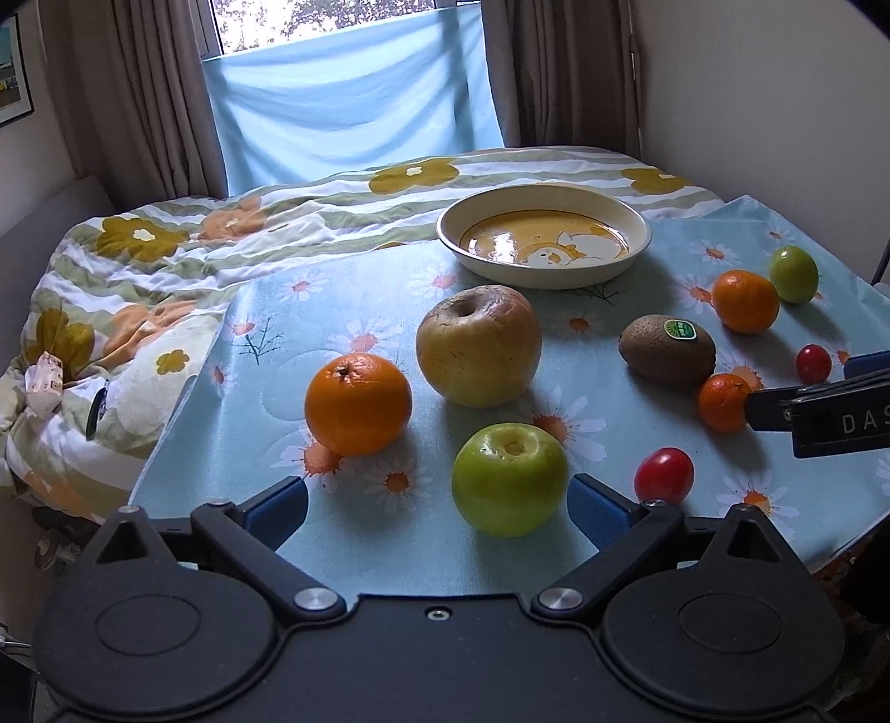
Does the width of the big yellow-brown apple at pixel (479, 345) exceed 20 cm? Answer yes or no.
no

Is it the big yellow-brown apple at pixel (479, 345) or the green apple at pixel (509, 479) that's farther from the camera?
That's the big yellow-brown apple.

